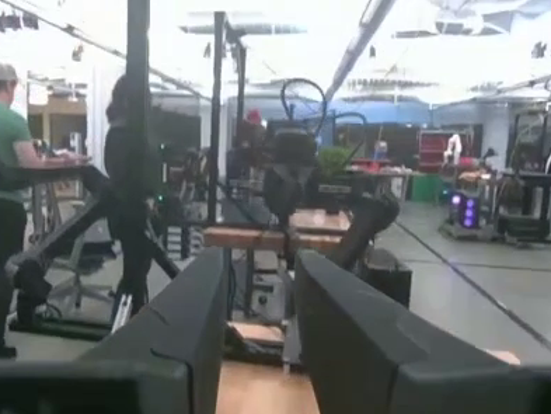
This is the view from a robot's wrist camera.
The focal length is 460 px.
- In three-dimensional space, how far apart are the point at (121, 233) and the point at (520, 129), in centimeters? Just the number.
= 641.0
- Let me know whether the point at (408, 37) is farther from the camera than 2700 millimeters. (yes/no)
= Yes.
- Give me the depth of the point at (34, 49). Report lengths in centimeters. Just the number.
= 455.1
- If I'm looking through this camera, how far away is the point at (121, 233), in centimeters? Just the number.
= 86.7
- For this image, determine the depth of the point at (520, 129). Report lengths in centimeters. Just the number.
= 621.2
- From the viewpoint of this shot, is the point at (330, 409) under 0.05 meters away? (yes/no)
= No.
